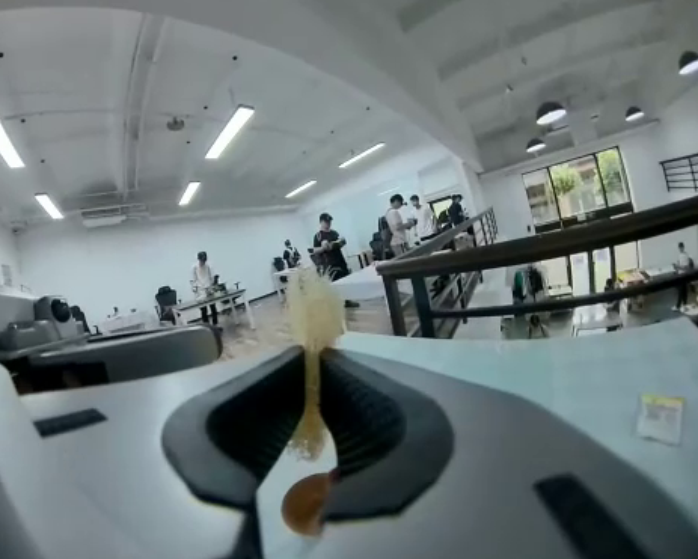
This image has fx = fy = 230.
Prompt: Less than 0.9 ft from the camera: is that where the sponge at x=311, y=300 is?
Response: Yes

Prompt: Looking at this photo, what's the depth of the spot at pixel x=249, y=189?
Response: 17.0 ft

Prompt: Tell me if the spot at pixel x=356, y=42 is farther away than the spot at pixel x=258, y=326.
Response: No

Prompt: Tell me how far into the scene the spot at pixel x=220, y=112 sits, measured from the camera.
Response: 8.2 ft

Prompt: Which is the closer of the two, the spot at pixel x=140, y=149 or the spot at pixel x=121, y=202?
Response: The spot at pixel x=140, y=149

Prompt: What's the depth of the spot at pixel x=171, y=199 in this frame?
Response: 13.1 ft

